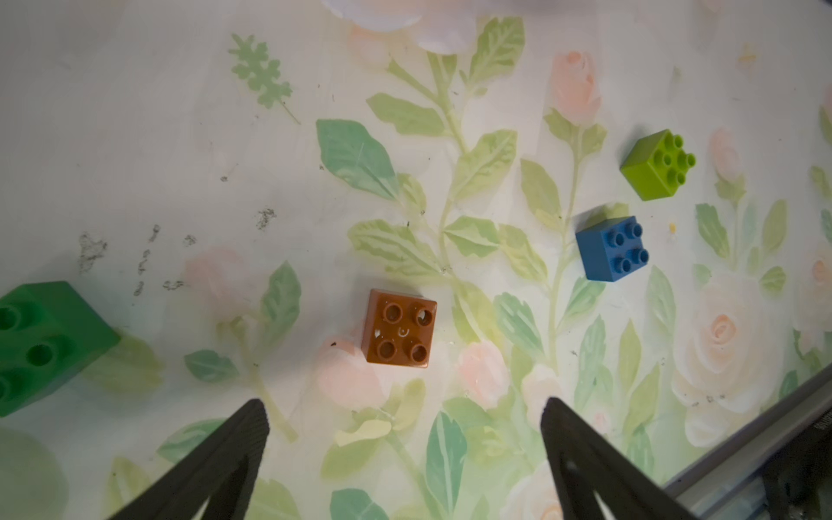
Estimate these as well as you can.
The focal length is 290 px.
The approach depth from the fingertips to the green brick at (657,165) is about 13.7 centimetres.
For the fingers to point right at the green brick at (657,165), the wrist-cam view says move up.
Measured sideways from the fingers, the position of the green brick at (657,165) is 16.8 centimetres right.
